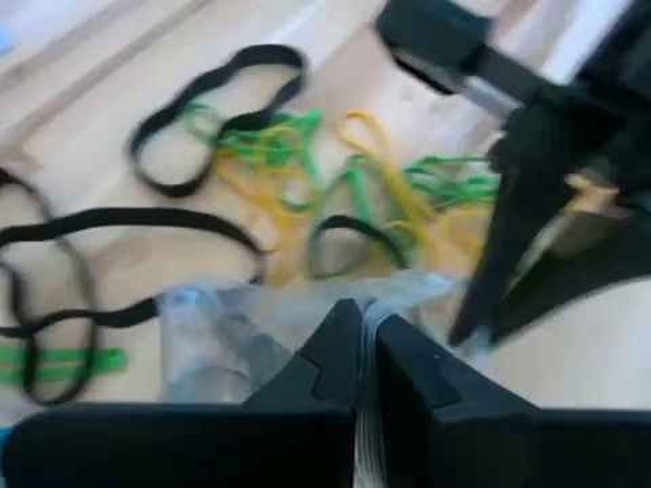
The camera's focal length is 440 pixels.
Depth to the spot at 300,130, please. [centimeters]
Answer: Estimated at 28.9 cm.
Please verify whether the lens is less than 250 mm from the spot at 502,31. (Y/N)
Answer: N.
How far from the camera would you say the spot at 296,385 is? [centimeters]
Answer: Around 6.4 cm.
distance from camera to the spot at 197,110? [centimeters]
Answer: Roughly 29.6 cm.
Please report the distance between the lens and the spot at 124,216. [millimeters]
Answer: The depth is 249 mm.
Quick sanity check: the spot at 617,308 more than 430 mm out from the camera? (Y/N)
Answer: N.
